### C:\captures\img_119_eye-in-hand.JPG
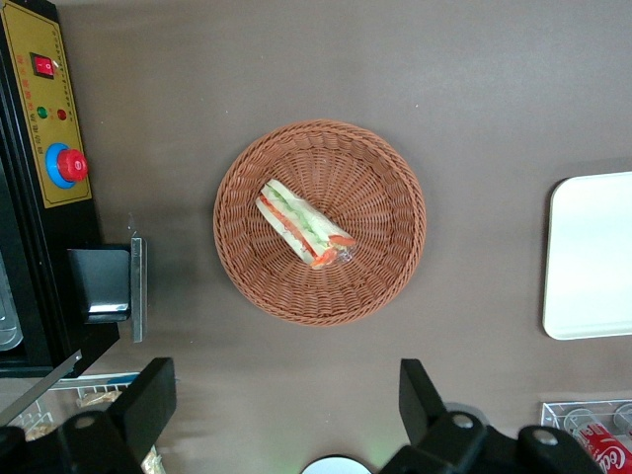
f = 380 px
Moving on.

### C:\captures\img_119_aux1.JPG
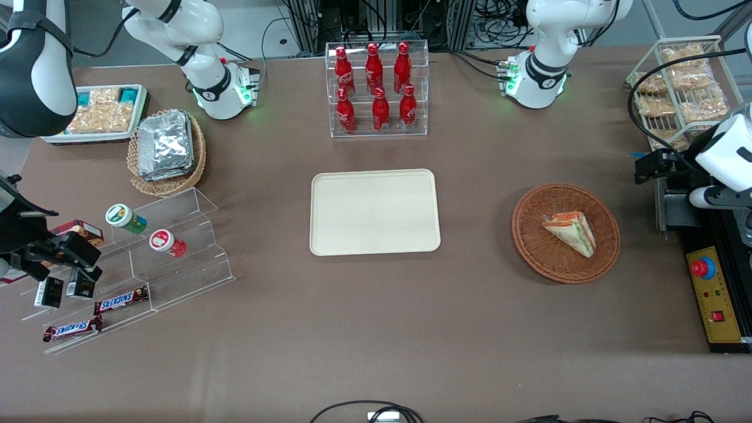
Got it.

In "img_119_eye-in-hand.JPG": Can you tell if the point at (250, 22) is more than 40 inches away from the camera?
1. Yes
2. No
2
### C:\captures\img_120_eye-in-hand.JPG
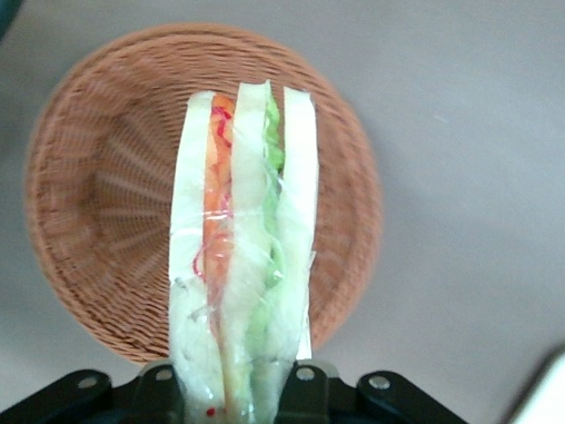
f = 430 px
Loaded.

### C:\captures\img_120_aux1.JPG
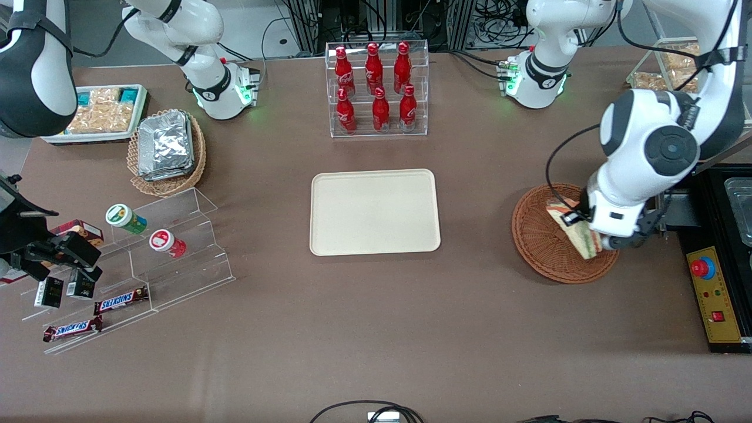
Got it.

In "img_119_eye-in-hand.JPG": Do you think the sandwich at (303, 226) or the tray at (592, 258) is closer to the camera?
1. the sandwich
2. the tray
1
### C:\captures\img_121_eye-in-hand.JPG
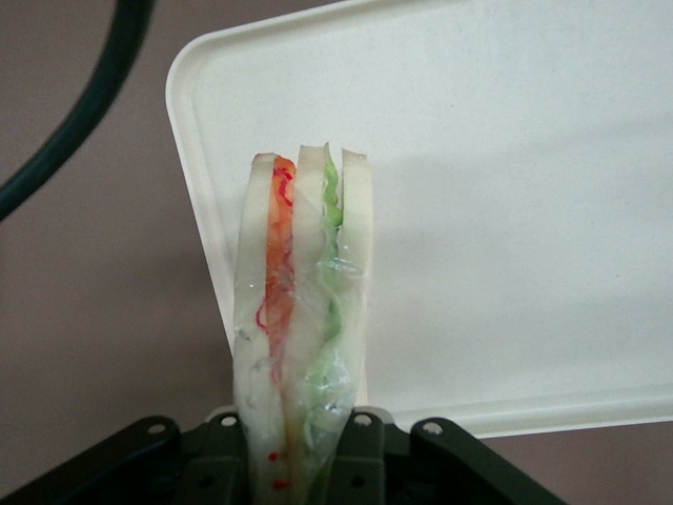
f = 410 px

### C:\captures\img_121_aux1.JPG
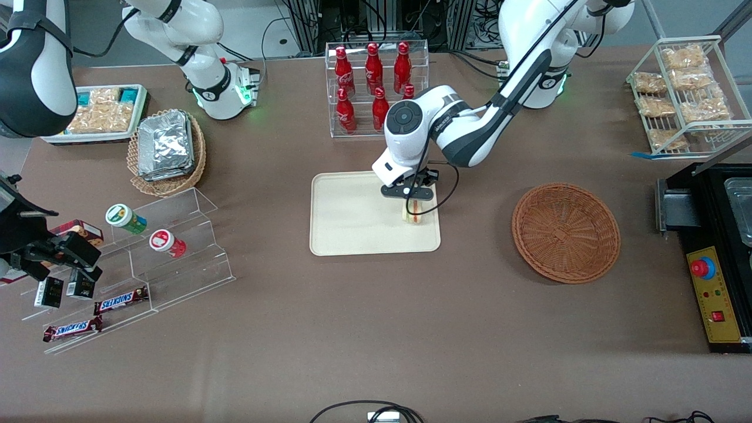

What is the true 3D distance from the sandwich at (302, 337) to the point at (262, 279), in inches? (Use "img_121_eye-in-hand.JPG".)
0.8 inches
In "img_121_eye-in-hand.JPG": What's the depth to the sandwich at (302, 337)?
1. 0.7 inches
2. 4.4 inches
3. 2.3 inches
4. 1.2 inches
2
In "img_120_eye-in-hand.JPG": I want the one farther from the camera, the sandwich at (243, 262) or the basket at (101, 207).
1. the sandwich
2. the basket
2
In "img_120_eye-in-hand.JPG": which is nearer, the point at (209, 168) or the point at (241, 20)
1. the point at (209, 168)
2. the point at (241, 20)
1
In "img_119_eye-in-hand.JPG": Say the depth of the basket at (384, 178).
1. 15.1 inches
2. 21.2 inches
2
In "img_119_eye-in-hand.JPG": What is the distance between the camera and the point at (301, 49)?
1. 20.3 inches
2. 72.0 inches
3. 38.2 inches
1
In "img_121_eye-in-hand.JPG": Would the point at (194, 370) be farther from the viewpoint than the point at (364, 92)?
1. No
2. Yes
2
